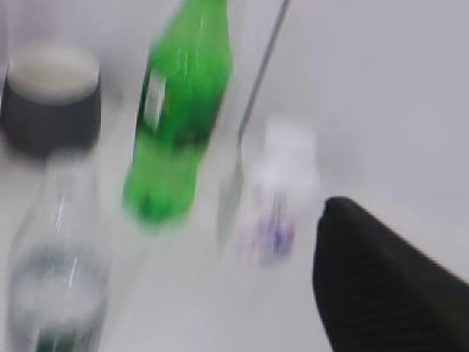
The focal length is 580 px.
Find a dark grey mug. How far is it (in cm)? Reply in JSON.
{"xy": [49, 89], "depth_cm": 46.9}
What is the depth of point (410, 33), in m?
0.466
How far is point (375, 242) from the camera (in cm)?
9.7
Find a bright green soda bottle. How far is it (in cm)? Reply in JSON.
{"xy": [189, 68], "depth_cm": 38.0}
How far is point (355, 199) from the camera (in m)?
0.540
